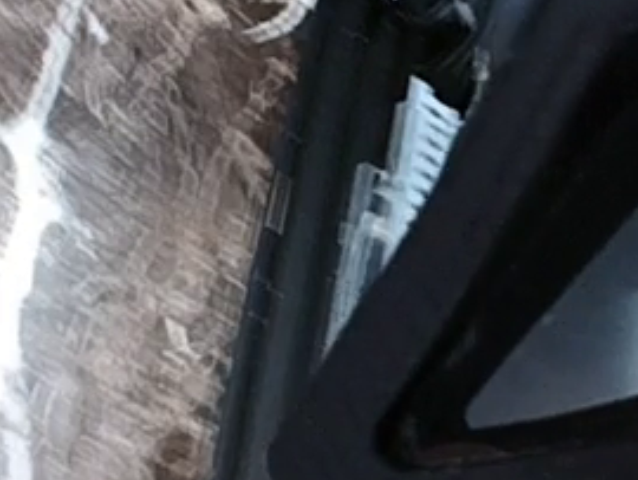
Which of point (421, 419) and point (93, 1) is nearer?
point (421, 419)

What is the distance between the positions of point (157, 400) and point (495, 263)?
0.250 metres

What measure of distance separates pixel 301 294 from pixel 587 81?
307 mm

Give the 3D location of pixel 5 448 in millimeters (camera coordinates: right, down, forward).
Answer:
(-107, 71, 258)

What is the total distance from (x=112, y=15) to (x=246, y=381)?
15.9 centimetres

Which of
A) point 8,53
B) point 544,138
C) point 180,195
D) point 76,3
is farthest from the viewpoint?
point 180,195

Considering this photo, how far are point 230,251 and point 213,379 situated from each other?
0.180 feet

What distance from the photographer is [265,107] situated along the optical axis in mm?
372

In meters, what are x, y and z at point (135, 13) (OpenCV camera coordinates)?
(-0.077, -0.091, 0.321)

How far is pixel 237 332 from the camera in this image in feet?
1.122

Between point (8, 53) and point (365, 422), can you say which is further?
point (8, 53)

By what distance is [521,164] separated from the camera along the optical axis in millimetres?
75

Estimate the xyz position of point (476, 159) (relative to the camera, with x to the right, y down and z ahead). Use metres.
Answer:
(0.015, -0.008, 0.079)

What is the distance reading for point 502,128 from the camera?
0.076m

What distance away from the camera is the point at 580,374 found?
56.2 centimetres

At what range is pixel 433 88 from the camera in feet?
1.564

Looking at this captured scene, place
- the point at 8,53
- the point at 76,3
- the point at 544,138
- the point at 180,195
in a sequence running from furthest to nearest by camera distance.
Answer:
the point at 180,195, the point at 76,3, the point at 8,53, the point at 544,138

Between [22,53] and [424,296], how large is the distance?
24.3 cm

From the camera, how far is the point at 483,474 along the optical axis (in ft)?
0.252

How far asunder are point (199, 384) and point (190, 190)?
7.8 centimetres

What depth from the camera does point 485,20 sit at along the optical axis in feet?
1.709

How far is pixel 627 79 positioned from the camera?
0.070 m

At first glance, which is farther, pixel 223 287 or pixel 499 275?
pixel 223 287
